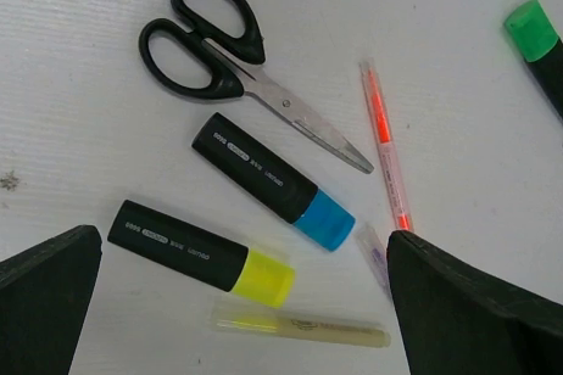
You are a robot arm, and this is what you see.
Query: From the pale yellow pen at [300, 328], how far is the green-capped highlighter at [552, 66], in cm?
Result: About 24.1 cm, straight-line.
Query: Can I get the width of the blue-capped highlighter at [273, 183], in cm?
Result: My estimate is 2.7 cm.
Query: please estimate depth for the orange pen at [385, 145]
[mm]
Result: Somewhere near 293 mm.
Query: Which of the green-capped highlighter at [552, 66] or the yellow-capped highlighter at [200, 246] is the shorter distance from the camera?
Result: The yellow-capped highlighter is the nearer one.
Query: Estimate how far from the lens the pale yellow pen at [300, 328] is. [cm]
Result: Roughly 28.7 cm.
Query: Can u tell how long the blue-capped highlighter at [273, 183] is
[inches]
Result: About 4.2 in, I think.
